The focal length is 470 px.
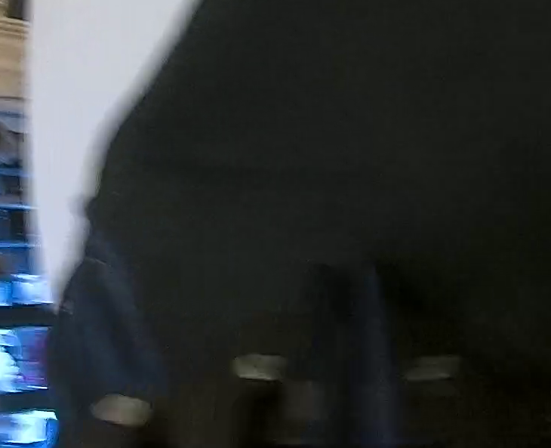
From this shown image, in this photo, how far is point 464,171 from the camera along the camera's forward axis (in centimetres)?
11.8

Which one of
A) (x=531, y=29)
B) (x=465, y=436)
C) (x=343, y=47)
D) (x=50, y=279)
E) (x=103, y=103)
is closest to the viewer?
(x=465, y=436)

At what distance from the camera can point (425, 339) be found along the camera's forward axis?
9.3 centimetres

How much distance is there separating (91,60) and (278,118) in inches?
12.31

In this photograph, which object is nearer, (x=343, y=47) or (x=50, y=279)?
(x=343, y=47)

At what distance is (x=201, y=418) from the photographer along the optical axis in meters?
0.078

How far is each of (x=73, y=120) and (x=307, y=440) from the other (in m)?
0.438

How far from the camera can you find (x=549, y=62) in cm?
9.8

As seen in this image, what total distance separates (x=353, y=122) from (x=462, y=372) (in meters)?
0.090

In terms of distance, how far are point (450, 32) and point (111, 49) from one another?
1.061ft

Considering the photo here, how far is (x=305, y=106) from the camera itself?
0.518ft

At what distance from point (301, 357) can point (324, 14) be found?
0.115 metres

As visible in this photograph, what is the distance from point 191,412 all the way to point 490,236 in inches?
3.42

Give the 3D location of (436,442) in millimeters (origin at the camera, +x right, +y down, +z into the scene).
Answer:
(25, 37, 67)

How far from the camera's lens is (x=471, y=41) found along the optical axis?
11.4 centimetres

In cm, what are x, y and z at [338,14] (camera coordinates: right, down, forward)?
(2.0, -7.1, 14.5)

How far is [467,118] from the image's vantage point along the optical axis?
0.117m

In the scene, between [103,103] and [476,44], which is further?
[103,103]

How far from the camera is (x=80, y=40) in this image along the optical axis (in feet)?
1.427

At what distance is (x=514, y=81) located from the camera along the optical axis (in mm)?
106

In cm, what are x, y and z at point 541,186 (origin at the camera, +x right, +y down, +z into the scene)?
(6.7, -0.8, 10.3)

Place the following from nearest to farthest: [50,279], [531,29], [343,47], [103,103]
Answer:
1. [531,29]
2. [343,47]
3. [103,103]
4. [50,279]

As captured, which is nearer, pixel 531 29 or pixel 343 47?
pixel 531 29
